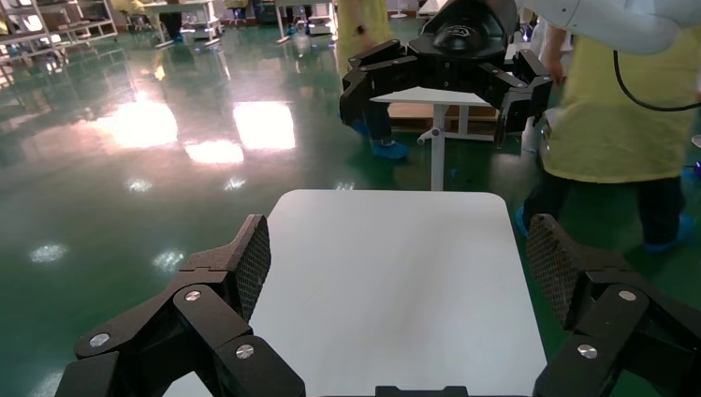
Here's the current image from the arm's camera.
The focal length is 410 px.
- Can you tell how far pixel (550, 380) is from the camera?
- 75 mm
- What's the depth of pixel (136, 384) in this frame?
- 96 mm
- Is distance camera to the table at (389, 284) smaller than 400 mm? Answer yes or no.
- no
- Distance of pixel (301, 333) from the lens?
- 580 mm
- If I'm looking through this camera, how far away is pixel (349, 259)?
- 704 mm
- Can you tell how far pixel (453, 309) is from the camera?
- 612 mm
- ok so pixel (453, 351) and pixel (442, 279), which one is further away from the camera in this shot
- pixel (442, 279)
